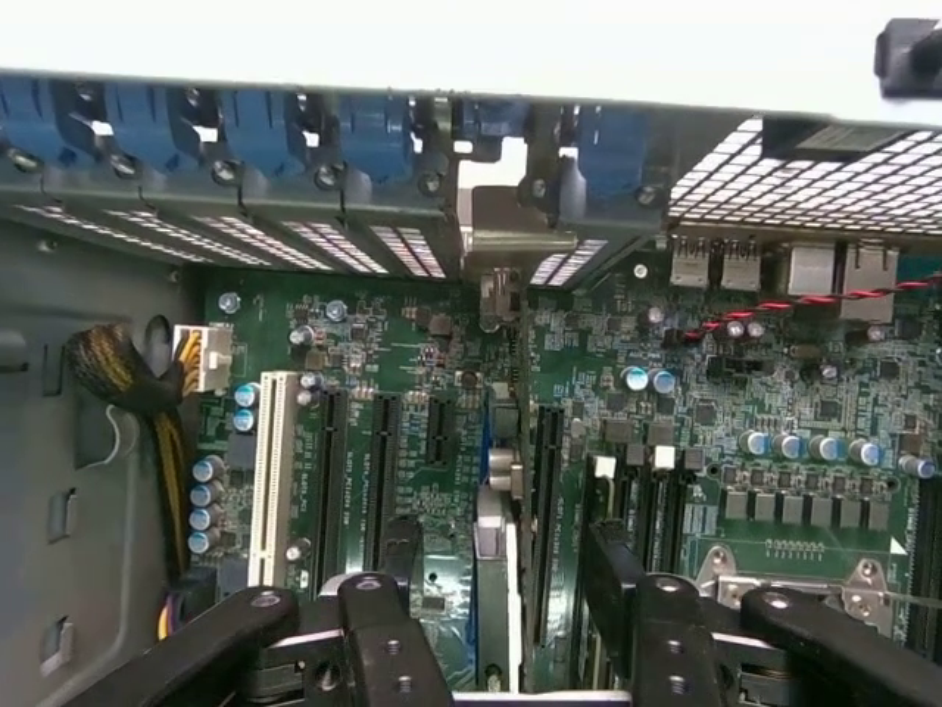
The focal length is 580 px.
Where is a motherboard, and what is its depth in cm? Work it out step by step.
Location: (763, 442)
Edges: (195, 488), (930, 456)
Size in the image = √((930 - 195)² + (488 - 456)²) = 736 px
Actual size ≈ 27.8 cm
Depth = focal length × actual size / size in the image = 580 × 27.8 / 736 = 21.9 cm
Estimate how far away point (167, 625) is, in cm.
19.6
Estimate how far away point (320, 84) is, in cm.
7.1
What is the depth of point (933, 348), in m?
0.216
